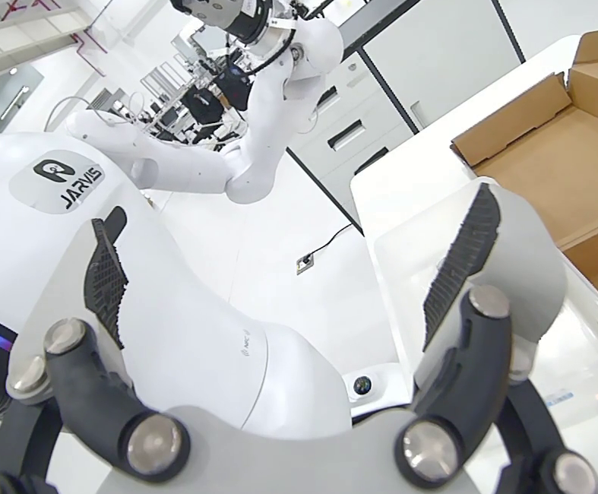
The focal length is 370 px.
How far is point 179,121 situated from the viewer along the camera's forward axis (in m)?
4.18

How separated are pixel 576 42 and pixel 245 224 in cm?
294.4

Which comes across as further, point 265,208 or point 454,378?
point 265,208

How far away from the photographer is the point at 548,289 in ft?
0.26

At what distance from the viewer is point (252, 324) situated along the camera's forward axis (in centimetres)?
53.6

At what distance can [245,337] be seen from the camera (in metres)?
0.50

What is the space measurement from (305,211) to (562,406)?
2.49m

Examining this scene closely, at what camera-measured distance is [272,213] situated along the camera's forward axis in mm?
3205

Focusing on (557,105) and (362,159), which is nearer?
(557,105)

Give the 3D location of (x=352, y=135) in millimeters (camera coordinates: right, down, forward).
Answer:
(151, -333, 1080)

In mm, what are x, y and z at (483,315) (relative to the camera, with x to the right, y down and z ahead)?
(37, 14, 75)

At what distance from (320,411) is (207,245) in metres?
3.21

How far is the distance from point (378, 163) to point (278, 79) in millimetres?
534

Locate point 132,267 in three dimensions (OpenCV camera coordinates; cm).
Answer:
(-17.6, 2.2, 38.1)

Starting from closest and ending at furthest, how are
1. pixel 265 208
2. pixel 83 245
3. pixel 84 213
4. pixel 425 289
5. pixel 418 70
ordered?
1. pixel 83 245
2. pixel 84 213
3. pixel 425 289
4. pixel 418 70
5. pixel 265 208

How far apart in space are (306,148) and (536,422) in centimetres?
108.0

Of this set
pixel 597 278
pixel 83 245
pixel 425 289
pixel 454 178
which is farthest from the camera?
pixel 454 178

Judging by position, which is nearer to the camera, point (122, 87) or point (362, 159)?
point (362, 159)

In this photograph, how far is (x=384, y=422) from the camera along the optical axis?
0.06 meters

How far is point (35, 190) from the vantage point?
31.8 centimetres

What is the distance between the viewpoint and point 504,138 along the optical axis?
25.06 inches

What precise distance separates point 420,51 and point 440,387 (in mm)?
1064

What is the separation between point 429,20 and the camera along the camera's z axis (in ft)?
2.88
